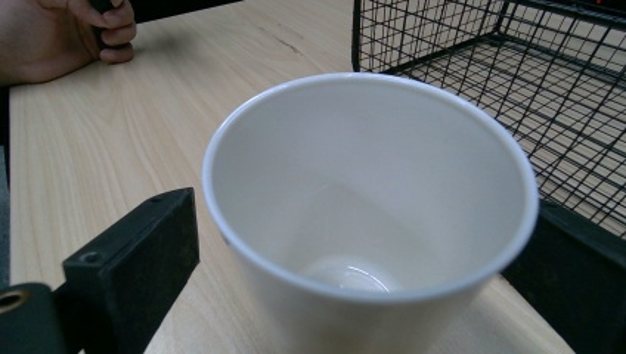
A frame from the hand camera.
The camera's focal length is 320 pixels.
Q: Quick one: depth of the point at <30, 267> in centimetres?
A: 17.0
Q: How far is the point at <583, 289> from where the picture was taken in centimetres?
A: 6.5
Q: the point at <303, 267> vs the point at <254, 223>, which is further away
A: point at <303, 267>
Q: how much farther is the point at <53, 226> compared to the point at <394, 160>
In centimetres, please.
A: 7.7
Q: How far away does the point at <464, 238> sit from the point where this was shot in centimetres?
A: 9.7
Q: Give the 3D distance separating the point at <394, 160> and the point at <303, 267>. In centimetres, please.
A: 7.3
